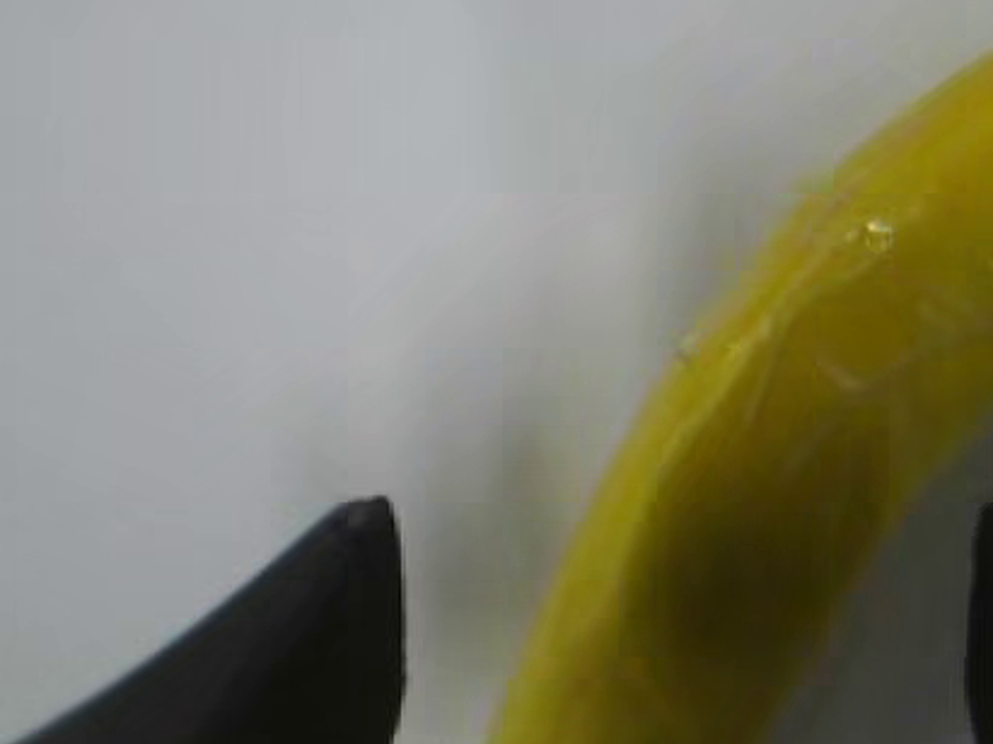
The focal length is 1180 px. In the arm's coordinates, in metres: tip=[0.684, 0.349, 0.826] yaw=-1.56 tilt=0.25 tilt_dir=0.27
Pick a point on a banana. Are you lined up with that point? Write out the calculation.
Banana: pixel (899, 385)
Going straight down, the gripper lands at: (694, 527)
Gap right in the image ≈ 0.024 m
Gap up in the image ≈ 0.017 m
Image right, in the arm's axes = (cos(yaw), sin(yaw)) = (cos(-1.56), sin(-1.56)) = (0.011, -1.000)
Image up, in the arm's axes = (-sin(yaw), cos(yaw)) = (1.000, 0.011)
Move = gap right * image right + gap up * image up = 0.024 * (0.011, -1.000) + 0.017 * (1.000, 0.011) = (0.017, -0.024) m
Goal = tip + move = (0.684, 0.349) + (0.017, -0.024) = (0.701, 0.325) m
Distance to move = sqrt(0.017^2 + (-0.024)^2) = 0.029 m
Lined up (within 0.02 m)? 0.029 >= 0.02, so no
